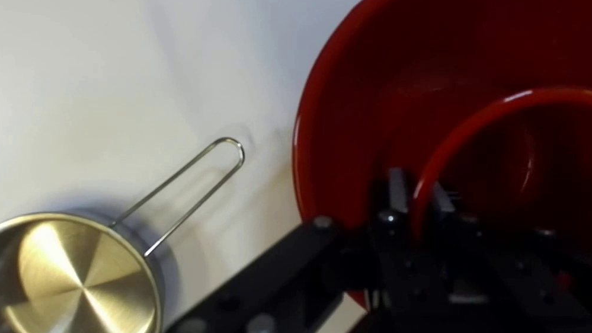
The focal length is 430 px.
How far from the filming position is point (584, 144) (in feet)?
0.570

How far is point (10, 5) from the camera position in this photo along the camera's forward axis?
22.5cm

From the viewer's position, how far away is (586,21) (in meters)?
0.161

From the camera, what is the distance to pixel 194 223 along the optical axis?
24.5cm

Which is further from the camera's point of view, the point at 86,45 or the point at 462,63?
the point at 86,45

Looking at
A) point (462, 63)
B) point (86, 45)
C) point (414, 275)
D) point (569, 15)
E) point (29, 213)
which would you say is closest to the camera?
point (414, 275)

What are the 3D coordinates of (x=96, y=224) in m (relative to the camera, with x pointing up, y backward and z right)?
(-0.028, -0.224, -0.098)

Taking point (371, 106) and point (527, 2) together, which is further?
point (371, 106)

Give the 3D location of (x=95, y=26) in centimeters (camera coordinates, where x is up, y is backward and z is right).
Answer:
(7.1, -22.6, -10.1)

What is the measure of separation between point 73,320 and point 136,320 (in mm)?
34

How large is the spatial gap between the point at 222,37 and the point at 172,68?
31 millimetres

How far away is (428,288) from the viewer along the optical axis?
0.092 meters

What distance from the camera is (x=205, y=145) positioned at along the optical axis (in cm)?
23.6

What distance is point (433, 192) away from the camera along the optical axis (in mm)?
143

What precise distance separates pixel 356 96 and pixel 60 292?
193 mm

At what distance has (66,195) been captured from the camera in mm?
245

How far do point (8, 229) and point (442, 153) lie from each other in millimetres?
214
